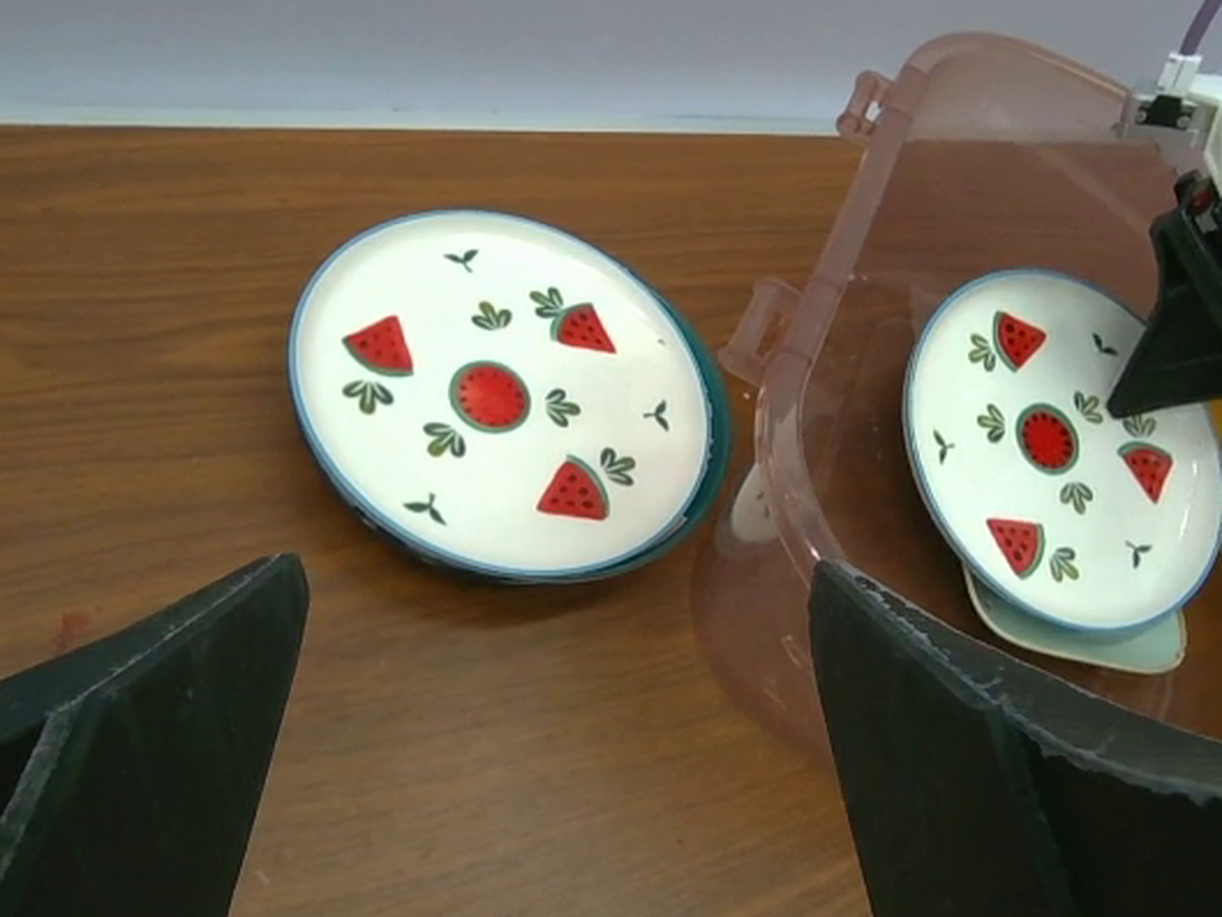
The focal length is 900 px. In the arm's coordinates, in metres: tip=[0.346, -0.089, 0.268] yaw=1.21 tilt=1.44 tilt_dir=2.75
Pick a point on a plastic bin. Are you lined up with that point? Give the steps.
Plastic bin: at (867, 174)
Spot straight below the gripper: (422, 849)
Error right in the image ≈ 0.155 m
Error up in the image ≈ 0.256 m
Image right, in the arm's axes = (cos(yaw), sin(yaw)) = (cos(1.21), sin(1.21)) = (0.353, 0.936)
Image up, in the arm's axes = (-sin(yaw), cos(yaw)) = (-0.936, 0.353)
Move = error right · image right + error up · image up = 0.155 · (0.353, 0.936) + 0.256 · (-0.936, 0.353) = (-0.185, 0.235) m
New position = tip + move = (0.346, -0.089) + (-0.185, 0.235) = (0.161, 0.146) m
Length of the move = √((-0.185)² + 0.235²) = 0.299 m
Lined up (within 0.02 m)? 0.299 ≥ 0.02, so no
